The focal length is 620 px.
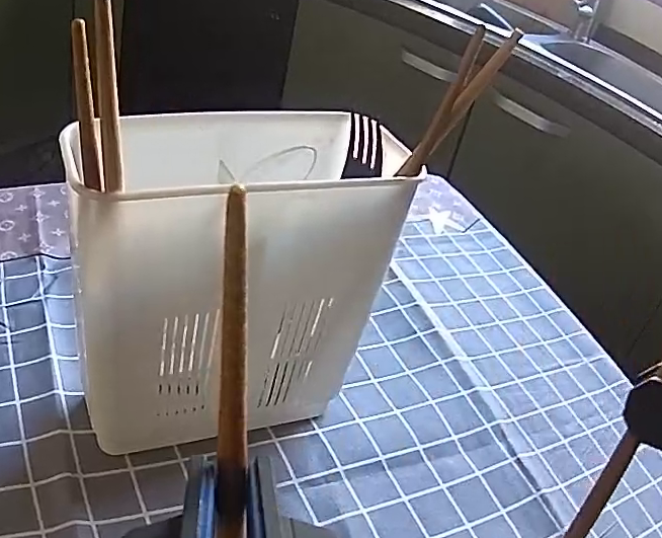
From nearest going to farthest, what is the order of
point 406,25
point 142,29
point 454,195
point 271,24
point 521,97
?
point 454,195 < point 521,97 < point 406,25 < point 271,24 < point 142,29

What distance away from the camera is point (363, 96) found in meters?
1.093

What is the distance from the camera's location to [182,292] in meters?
0.236

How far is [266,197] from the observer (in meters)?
0.224

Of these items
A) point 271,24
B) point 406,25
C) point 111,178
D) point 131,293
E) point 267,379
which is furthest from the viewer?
point 271,24

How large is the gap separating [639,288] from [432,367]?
59.5cm

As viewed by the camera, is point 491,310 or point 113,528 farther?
point 491,310

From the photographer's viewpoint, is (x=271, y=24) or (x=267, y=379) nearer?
(x=267, y=379)

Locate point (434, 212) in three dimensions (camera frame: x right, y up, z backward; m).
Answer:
(0.097, 0.053, -0.572)

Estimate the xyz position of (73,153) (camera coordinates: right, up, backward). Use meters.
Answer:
(-0.096, 0.045, -0.219)

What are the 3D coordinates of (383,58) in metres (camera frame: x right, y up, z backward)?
(0.097, 0.361, -1.030)

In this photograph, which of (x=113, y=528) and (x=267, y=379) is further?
(x=267, y=379)

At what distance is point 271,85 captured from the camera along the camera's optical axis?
1241mm

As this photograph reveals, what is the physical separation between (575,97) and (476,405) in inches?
24.12

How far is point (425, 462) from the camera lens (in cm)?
33.9

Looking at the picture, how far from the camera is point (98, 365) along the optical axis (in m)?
0.248

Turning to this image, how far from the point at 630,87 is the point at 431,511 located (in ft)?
3.608

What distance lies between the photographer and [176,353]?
10.15 inches

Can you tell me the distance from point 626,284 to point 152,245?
82.1cm

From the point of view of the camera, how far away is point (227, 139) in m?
0.270

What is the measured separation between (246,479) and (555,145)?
870 mm

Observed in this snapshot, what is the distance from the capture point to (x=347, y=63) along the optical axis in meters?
1.091

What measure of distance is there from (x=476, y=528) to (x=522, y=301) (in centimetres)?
22.6
